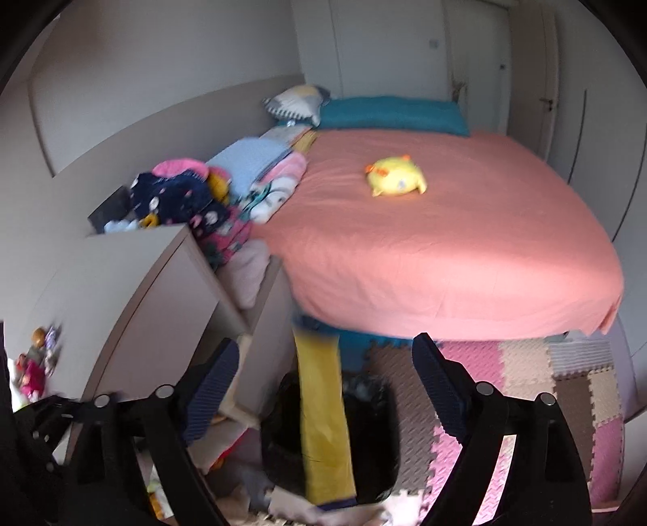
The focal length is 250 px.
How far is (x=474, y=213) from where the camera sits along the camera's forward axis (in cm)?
72.3

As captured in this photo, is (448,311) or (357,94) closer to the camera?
(448,311)

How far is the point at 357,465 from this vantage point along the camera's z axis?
1.982 ft

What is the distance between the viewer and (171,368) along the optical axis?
324 mm

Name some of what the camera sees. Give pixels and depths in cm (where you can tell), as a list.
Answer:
- yellow wrapper [323, 412]
- pink sheet [445, 242]: 65.6 cm
- yellow plush [396, 176]: 78.7 cm

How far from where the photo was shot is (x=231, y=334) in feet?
1.877

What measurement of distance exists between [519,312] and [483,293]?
8.30 inches

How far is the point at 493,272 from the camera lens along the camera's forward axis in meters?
0.620

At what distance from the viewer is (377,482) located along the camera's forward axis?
0.476 m

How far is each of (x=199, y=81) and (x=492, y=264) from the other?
141.9cm

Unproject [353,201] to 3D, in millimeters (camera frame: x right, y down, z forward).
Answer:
(97, -251, 841)

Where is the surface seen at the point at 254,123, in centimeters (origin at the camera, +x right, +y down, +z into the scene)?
(-45.5, -96.9, 134.8)

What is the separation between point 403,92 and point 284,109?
1.567 m

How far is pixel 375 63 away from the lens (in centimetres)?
189.0

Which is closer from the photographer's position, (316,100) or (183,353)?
(183,353)

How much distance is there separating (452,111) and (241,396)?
2053 millimetres

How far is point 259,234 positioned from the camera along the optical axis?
0.768 m

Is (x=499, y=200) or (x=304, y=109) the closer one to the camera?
(x=499, y=200)
